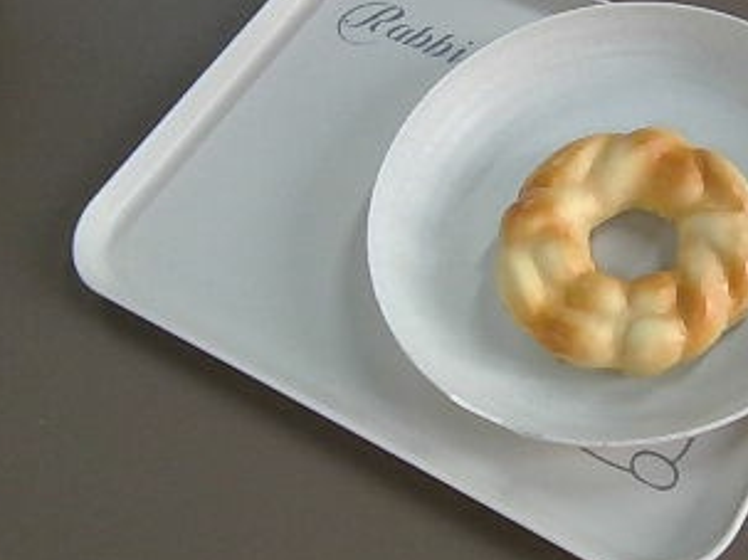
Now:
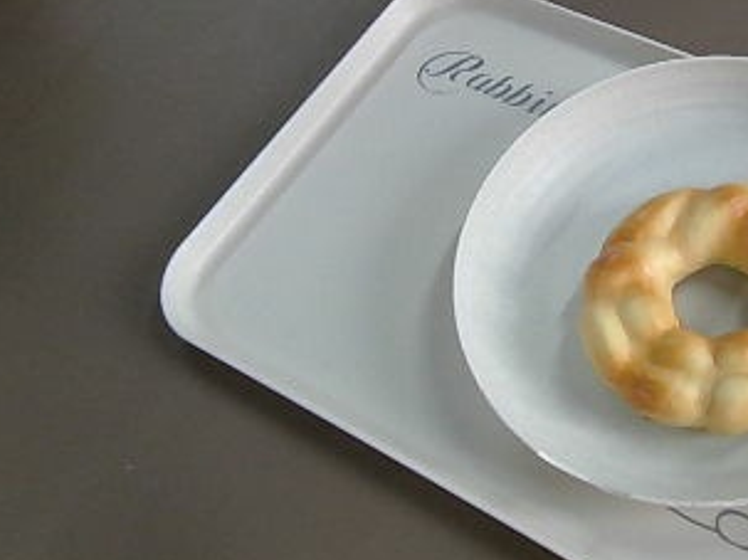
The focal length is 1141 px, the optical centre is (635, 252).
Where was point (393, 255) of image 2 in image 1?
[311, 206]
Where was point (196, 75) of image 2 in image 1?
[111, 29]
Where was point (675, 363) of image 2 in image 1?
[588, 306]
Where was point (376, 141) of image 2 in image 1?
[294, 93]
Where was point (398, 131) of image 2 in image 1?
[317, 83]
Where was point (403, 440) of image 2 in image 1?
[319, 389]
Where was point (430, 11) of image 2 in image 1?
out of view
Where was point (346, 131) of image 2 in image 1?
[264, 83]
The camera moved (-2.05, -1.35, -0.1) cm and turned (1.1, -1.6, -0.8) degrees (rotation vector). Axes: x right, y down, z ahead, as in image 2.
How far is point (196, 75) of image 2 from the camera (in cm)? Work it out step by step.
Same point in image 1: (111, 29)
Lens distortion: small
Without the rotation = (111, 29) rotated by (-1.1, 1.6, 0.8) degrees = (154, 47)
Shift in x = 154 − 196 = -42 px
Pixels from centre = 154 − 635 = -481 px
Depth = (focal length × move right − pixels from centre × move ahead) / shift = (1141 × (-2.05) − (-481) × (-0.1)) / (-42) = (-2339.05 − 48.1) / (-42) = -2387.15 / (-42) = 56.8 cm
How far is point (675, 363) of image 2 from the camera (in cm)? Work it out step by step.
Same point in image 1: (588, 306)
Lens distortion: small
Without the rotation = (588, 306) rotated by (-1.1, 1.6, 0.8) degrees = (619, 327)
Shift in x = 619 − 675 = -56 px
Pixels from centre = 619 − 635 = -16 px
Depth = (focal length × move right − pixels from centre × move ahead) / shift = (1141 × (-2.05) − (-16) × (-0.1)) / (-56) = (-2339.05 − 1.6) / (-56) = -2340.65 / (-56) = 41.8 cm
